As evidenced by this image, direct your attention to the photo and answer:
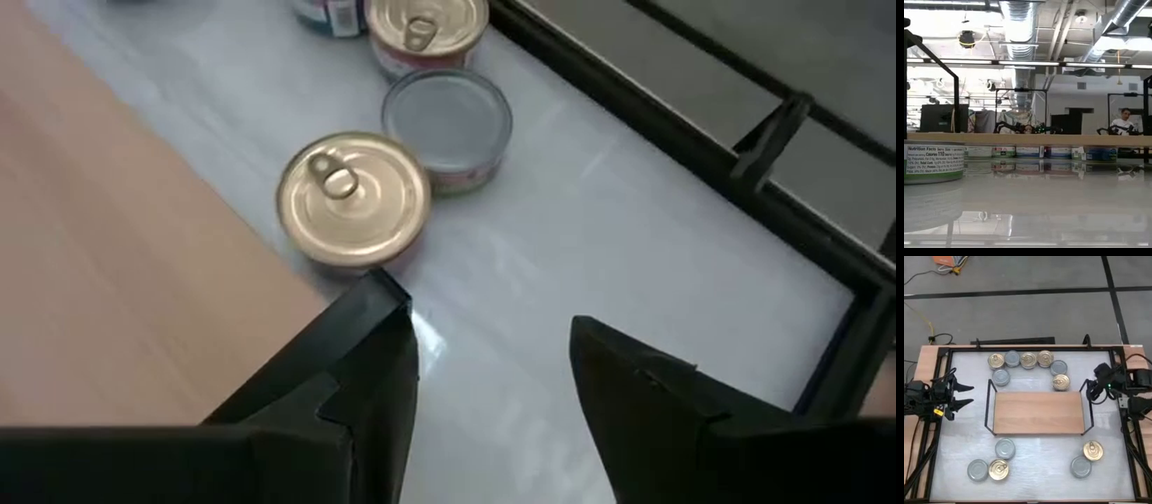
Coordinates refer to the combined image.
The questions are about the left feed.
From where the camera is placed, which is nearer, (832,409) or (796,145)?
(832,409)

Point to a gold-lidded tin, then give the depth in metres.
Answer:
(355, 199), 0.247 metres

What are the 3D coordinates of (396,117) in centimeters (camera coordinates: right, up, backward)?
(-3.6, 8.7, -28.9)

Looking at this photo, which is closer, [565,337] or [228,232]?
[228,232]

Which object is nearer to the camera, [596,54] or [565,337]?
[565,337]

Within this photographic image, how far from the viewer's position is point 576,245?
0.304 m

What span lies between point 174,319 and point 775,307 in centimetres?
35.6

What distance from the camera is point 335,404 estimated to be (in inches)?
2.47

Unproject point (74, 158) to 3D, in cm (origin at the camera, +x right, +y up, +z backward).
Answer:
(-20.8, 5.2, -24.7)

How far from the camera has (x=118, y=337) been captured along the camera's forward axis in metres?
0.211

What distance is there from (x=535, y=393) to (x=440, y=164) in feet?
0.483

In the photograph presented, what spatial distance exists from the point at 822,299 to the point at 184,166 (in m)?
0.409

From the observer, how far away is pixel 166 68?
1.090 ft

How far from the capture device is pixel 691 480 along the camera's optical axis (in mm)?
61

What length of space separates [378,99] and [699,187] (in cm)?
24.5

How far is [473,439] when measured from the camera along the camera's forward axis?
0.825ft

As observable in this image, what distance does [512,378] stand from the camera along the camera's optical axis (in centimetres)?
26.6

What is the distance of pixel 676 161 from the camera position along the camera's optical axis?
340mm
